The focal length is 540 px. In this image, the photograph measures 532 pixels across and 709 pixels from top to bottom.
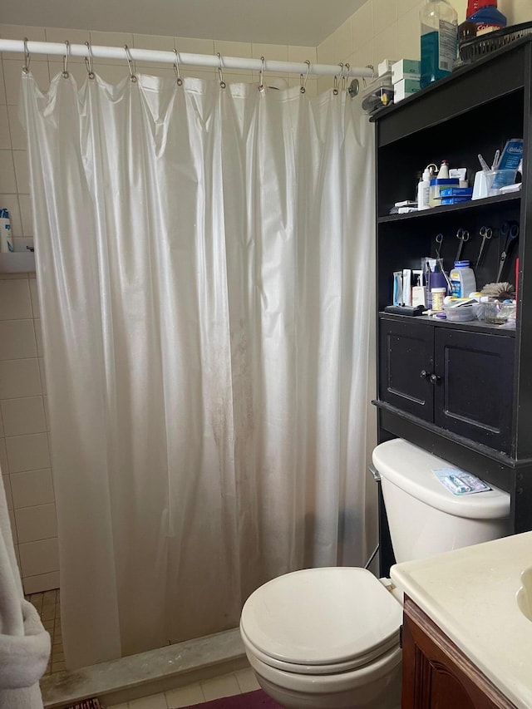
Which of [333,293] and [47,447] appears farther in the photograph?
[47,447]

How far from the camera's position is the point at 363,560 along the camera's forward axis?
2094 millimetres

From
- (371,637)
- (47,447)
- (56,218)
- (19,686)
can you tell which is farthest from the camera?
(47,447)

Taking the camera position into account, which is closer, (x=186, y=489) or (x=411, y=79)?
(x=411, y=79)

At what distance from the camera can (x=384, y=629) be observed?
1.36 m

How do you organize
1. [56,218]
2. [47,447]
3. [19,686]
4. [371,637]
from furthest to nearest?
[47,447], [56,218], [371,637], [19,686]

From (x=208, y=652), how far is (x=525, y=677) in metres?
1.37

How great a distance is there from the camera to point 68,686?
173 centimetres

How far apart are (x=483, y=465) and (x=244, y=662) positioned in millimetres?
1152

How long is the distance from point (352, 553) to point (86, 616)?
0.98m

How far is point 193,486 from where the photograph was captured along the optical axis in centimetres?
187

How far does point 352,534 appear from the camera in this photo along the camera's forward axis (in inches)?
81.7

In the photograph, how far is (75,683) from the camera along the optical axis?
174 centimetres

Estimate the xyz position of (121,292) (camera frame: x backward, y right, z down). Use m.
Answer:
(-1.68, -0.45, -0.19)

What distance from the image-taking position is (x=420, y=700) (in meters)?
1.01

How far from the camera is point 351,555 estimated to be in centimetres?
209

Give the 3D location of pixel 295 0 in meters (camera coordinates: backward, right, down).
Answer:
(-1.86, 0.10, -1.22)

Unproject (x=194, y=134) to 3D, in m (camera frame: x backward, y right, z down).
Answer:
(-1.67, -0.22, -0.68)

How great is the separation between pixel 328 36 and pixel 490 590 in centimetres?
211

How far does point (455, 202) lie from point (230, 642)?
1613 millimetres

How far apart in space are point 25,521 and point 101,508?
2.69 feet

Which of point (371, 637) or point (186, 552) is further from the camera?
point (186, 552)

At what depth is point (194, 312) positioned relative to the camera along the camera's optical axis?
1763 mm
